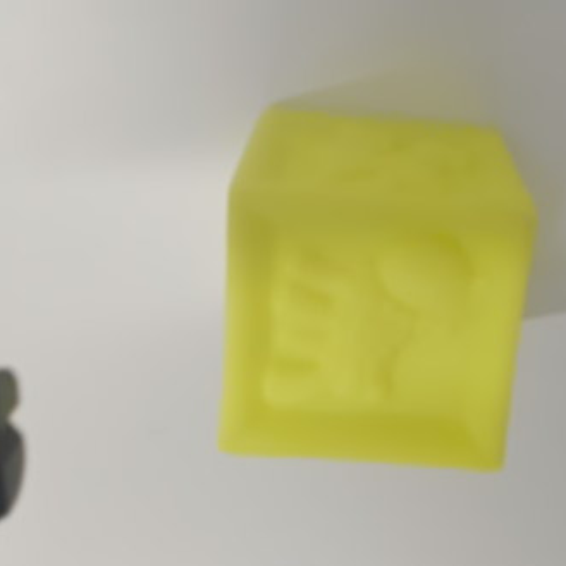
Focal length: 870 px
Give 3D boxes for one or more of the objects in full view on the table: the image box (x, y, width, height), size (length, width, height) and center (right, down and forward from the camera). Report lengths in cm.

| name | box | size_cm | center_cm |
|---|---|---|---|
| yellow cube | [220, 108, 315, 362] | [5.1, 5.1, 6.1] | [1.9, -0.4, 17.9] |

